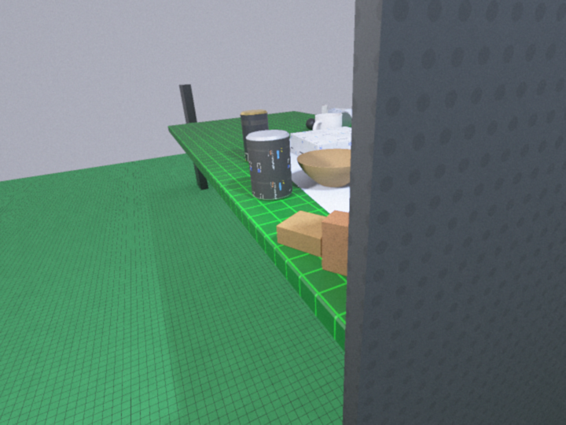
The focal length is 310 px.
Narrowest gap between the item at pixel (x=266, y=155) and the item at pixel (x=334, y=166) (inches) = 0.7
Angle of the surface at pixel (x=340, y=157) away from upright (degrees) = 34
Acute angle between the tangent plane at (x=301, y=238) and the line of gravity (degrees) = 1
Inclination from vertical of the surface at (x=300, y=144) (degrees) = 0
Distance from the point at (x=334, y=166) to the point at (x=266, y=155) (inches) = 7.5
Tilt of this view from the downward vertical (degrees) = 66
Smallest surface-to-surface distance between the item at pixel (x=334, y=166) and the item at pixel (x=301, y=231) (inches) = 5.0
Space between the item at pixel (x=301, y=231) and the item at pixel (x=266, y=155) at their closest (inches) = 4.3
